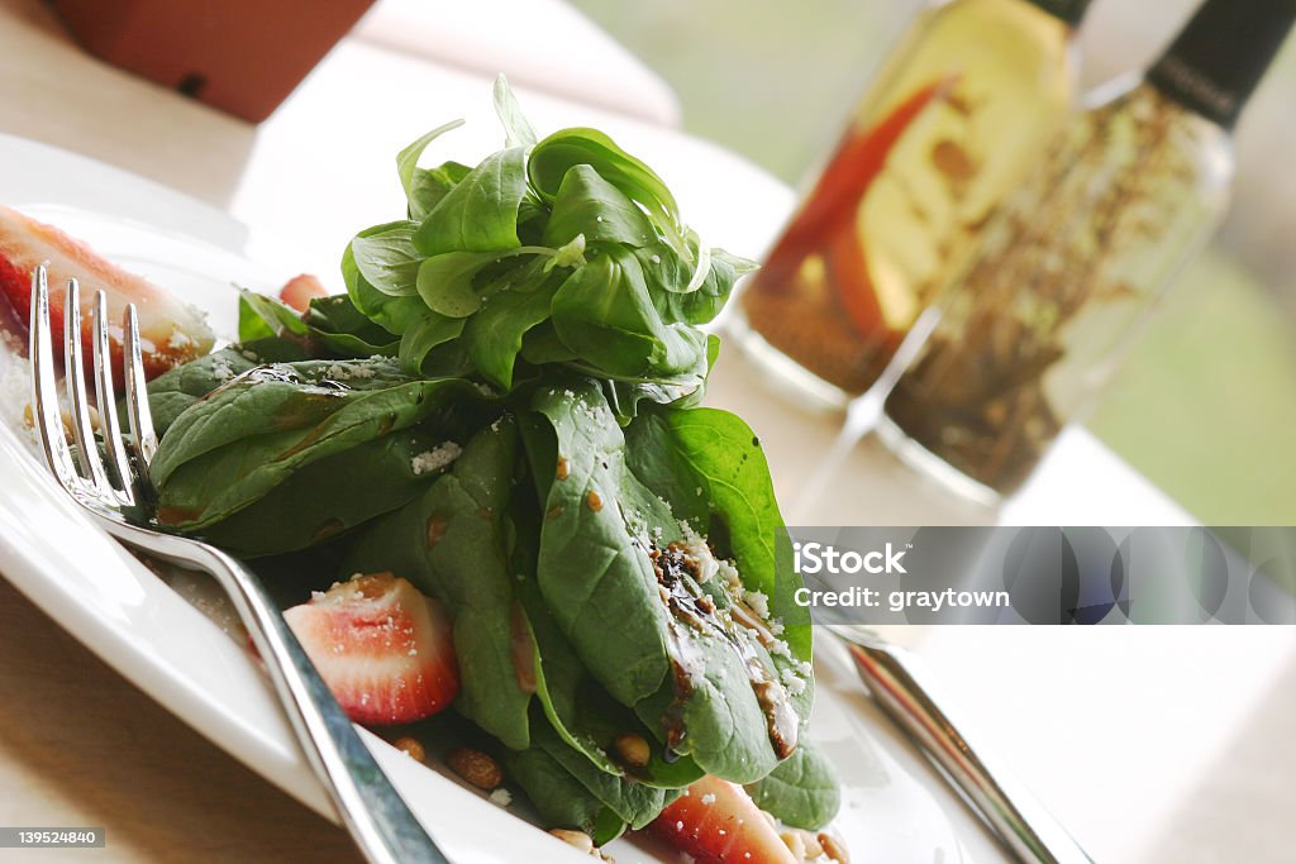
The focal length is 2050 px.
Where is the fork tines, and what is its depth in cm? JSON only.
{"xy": [105, 399], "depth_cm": 36.9}
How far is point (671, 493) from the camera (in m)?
0.378
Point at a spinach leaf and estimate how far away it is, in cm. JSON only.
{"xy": [637, 598], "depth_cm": 33.4}
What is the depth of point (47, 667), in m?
0.313
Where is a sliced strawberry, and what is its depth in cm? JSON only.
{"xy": [380, 648], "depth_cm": 32.4}
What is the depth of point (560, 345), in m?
0.353
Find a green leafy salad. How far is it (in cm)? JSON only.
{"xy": [528, 473], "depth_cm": 35.6}
